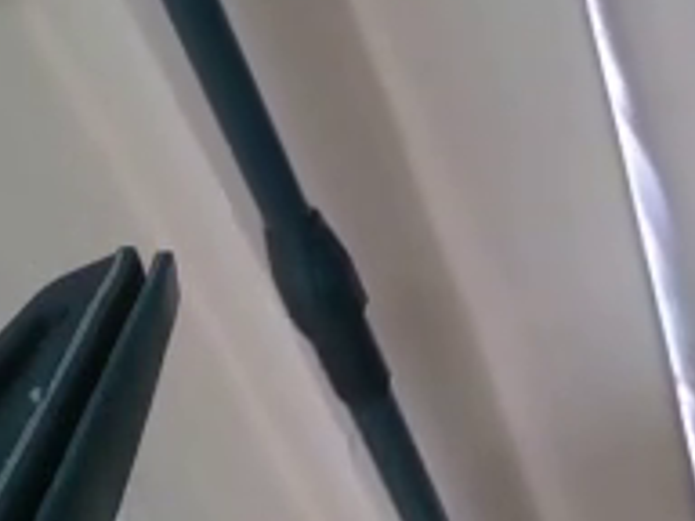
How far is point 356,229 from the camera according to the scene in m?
0.73

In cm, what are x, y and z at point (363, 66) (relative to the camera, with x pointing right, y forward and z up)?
(1.0, 67.4, 10.9)

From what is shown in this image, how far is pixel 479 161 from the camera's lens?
70.5 cm

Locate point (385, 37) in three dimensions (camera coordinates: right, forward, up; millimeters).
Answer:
(22, 663, 123)

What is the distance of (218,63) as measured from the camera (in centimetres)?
45.7

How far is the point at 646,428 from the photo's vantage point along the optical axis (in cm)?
81.6

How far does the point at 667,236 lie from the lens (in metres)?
0.71

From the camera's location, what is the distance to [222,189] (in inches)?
26.61

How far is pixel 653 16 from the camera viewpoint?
2.017 feet

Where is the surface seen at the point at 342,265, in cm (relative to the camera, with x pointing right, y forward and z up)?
(-0.2, 50.8, -0.2)

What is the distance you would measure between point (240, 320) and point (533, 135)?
0.22 metres

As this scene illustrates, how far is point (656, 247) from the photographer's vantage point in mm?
716

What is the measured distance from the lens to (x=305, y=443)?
2.712 ft

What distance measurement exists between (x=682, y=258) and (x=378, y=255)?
190 millimetres
